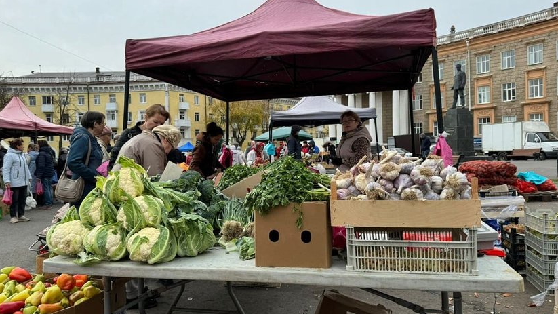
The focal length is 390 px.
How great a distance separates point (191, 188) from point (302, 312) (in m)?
1.78

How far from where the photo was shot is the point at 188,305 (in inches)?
155

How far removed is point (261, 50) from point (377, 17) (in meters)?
0.98

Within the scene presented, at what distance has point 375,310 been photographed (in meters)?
2.54

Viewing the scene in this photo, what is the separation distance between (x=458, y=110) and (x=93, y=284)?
1543 centimetres

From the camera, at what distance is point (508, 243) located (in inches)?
193

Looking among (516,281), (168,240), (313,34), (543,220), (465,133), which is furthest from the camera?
(465,133)

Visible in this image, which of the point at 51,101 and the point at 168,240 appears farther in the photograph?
the point at 51,101

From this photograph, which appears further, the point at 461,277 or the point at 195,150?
the point at 195,150

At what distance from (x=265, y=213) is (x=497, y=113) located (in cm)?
4482

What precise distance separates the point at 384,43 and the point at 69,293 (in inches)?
118

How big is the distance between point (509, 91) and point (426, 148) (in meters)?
31.2

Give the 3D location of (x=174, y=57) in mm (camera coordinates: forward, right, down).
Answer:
(3567, -954, -904)

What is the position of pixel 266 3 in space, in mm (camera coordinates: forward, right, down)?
(4759, -150, -1865)

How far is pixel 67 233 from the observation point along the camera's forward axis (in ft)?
7.68

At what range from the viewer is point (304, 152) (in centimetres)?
1990

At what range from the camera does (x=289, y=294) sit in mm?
4249

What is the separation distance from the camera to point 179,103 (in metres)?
62.4

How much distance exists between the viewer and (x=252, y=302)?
4017mm

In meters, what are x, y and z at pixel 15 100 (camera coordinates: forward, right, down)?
(13.93, -9.48, -2.03)

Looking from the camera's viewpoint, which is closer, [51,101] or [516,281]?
[516,281]

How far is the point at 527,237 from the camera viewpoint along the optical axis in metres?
4.44

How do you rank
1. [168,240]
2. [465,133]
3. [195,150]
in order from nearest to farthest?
[168,240], [195,150], [465,133]
